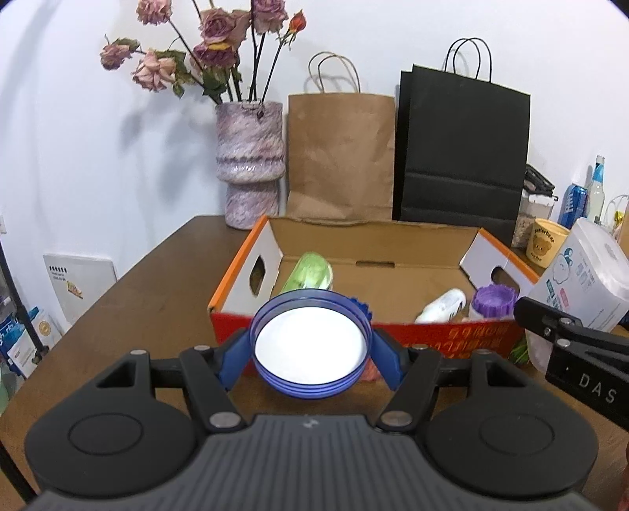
**Question:** what is distance of pixel (224,136) to the camera
[cm]
**Answer:** 46.4

**Question:** Tell me the distance between the camera and the blue jar at pixel (312,346). [cm]
**Answer:** 14.6

**Question:** I want to know how far the black paper bag at pixel (462,145) is from the camera. [cm]
**Answer:** 44.4

